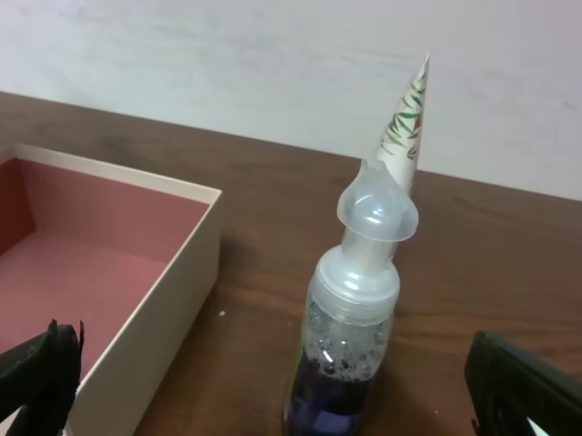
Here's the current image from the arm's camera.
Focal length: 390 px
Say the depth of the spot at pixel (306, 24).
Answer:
Around 514 mm.
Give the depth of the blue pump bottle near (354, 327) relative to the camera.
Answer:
It's 175 mm away.
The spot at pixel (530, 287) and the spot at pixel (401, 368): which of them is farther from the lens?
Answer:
The spot at pixel (530, 287) lies farther out.
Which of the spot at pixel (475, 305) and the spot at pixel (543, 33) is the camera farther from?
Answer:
The spot at pixel (543, 33).
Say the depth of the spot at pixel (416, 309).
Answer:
Its depth is about 360 mm.
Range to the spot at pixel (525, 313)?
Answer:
Looks like 378 mm.
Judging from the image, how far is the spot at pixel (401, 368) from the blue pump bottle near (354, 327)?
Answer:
Looks like 157 mm.
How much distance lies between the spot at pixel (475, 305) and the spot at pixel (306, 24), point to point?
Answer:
Roughly 394 mm in a straight line.
